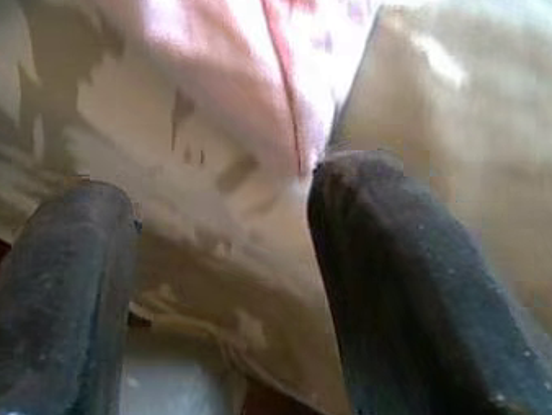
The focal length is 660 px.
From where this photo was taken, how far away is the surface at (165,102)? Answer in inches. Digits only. 7.9
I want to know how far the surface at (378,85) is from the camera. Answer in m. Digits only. 0.192
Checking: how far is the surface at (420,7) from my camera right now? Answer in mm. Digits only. 194
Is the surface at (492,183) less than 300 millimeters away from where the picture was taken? yes
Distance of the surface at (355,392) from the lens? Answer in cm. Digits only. 8.6
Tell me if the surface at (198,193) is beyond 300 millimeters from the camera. no
